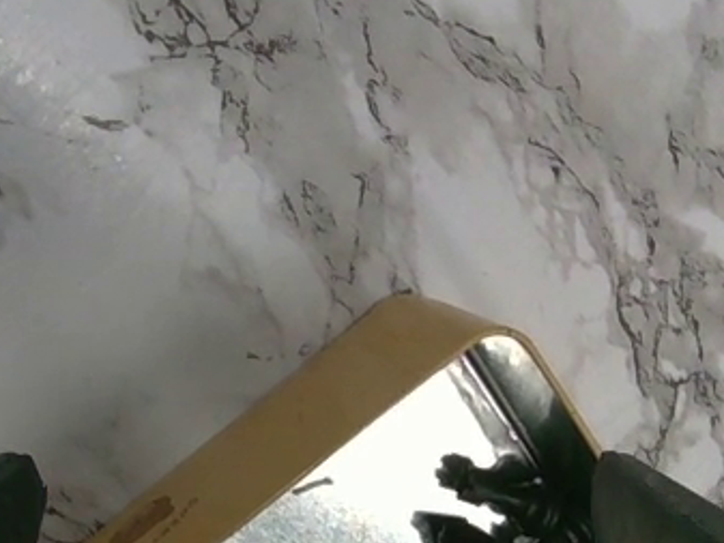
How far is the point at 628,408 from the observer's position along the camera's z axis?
28.1 centimetres

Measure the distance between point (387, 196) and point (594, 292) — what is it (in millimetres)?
71

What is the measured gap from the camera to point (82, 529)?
0.735 feet

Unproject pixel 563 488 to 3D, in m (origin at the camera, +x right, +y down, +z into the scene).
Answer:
(0.056, 0.060, 0.255)

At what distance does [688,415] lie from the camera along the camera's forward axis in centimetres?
29.0

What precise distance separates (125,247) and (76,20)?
5.1cm

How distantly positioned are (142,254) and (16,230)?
0.094ft

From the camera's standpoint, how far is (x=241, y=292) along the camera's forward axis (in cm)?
23.2

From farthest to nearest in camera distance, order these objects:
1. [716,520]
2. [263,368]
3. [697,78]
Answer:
[697,78]
[263,368]
[716,520]

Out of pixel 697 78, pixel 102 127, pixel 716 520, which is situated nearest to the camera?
pixel 716 520

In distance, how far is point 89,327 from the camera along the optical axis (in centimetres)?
21.9

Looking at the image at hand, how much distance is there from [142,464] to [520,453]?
10.6 centimetres

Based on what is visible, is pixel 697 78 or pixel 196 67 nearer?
pixel 196 67

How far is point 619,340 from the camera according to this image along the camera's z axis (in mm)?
277

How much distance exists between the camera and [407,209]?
24.6cm

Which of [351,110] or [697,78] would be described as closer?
[351,110]

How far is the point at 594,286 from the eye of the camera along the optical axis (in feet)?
0.887

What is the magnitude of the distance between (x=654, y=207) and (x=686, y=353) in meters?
0.048

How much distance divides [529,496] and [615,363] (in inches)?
1.98

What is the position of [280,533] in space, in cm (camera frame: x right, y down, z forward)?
(-2.2, 7.0, 24.2)

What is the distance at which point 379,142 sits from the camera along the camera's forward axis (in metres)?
0.241

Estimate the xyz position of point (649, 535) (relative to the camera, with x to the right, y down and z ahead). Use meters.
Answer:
(0.037, 0.034, 0.118)

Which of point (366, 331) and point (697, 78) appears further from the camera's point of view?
point (697, 78)
